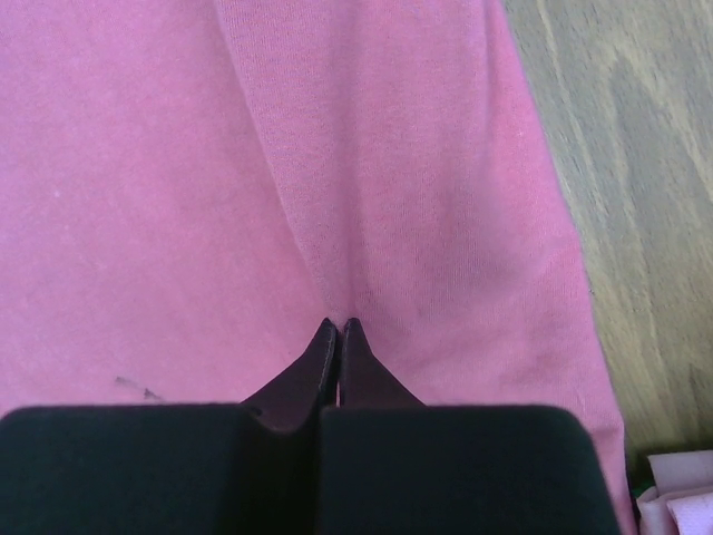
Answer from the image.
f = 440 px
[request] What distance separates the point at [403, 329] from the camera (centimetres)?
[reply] 18.0 cm
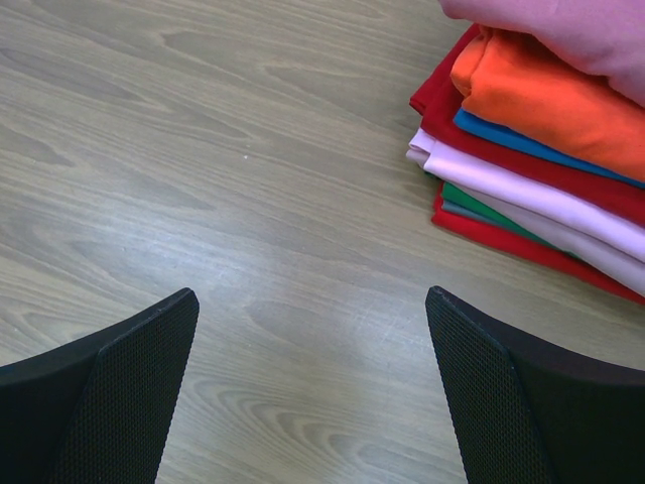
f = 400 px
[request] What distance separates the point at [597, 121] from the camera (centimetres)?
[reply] 20.2 cm
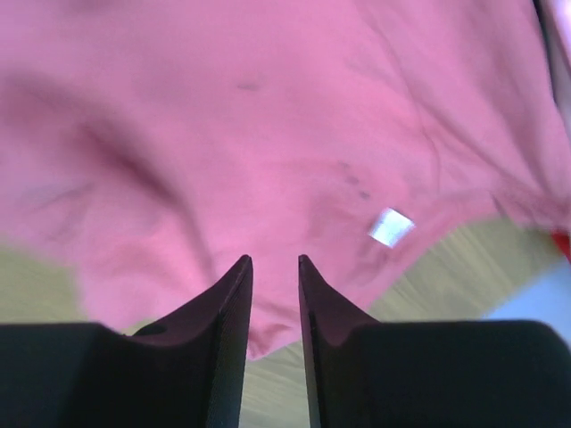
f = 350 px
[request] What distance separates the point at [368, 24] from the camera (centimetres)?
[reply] 18.5 cm
